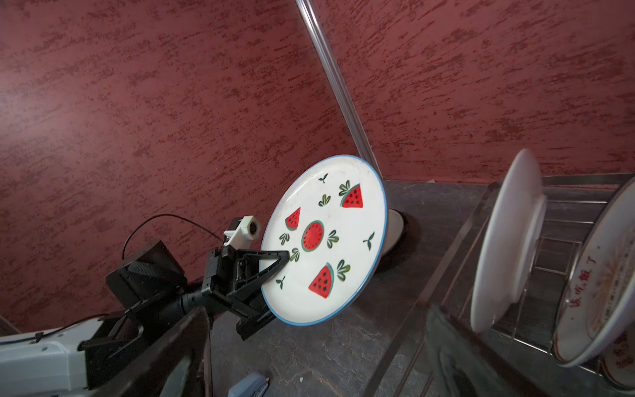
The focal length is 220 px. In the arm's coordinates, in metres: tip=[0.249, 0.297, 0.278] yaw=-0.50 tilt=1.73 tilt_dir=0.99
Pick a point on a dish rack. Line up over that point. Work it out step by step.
Dish rack: pixel (519, 336)
Going straight down, the gripper lands: below the picture
Gap right in the picture ≈ 0.150 m
Gap up in the picture ≈ 0.133 m
Picture right, in the arm's axes = (cos(yaw), sin(yaw)) = (cos(-0.50), sin(-0.50)) = (0.878, -0.479)
Picture up, in the arm's axes = (-sin(yaw), cos(yaw)) = (0.479, 0.878)
Move = gap right · picture right + gap up · picture up = 0.150 · (0.878, -0.479) + 0.133 · (0.479, 0.878) = (0.195, 0.045) m
Goal = tip + move = (0.249, 0.297) + (0.195, 0.045) = (0.444, 0.342) m
Length of the move = √(0.195² + 0.045²) = 0.200 m
Lined up before moving (within 0.02 m)? 0.200 ≥ 0.02, so no
